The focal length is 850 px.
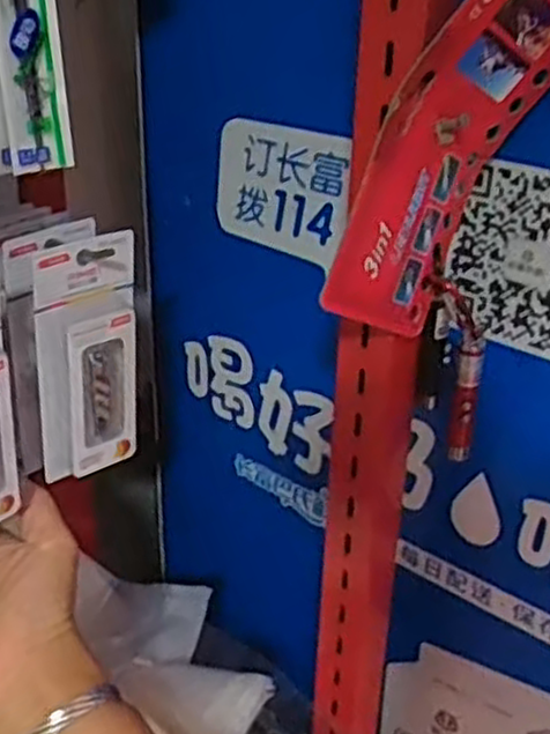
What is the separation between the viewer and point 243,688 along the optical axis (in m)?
0.52

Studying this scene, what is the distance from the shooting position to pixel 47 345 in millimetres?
428

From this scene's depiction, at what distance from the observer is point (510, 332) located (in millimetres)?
432

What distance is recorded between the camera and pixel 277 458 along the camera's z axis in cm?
58.4

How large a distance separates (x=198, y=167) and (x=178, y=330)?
123mm

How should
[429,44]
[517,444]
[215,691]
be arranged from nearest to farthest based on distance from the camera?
[429,44], [517,444], [215,691]

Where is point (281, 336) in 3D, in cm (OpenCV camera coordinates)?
(0.4, -1.9, 53.9)

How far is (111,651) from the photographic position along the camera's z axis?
1.853ft

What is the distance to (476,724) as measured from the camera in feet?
1.81

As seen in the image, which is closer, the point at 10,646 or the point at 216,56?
the point at 10,646

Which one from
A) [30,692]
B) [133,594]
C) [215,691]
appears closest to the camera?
[30,692]

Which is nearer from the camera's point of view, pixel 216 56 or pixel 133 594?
pixel 216 56

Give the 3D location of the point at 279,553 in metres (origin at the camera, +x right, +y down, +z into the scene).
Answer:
(0.003, 0.132, 0.608)

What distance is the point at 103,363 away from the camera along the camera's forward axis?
451 mm

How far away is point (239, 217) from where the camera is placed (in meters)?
0.53

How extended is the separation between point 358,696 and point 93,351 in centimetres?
25.7

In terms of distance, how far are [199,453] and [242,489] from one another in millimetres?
45

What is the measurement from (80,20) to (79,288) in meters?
0.25

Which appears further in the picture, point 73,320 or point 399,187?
point 73,320

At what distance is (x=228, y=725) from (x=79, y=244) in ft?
0.95

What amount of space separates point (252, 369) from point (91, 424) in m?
0.14

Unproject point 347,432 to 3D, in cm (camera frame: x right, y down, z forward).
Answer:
(3.6, 3.3, 42.2)

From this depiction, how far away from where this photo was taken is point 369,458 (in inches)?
16.94
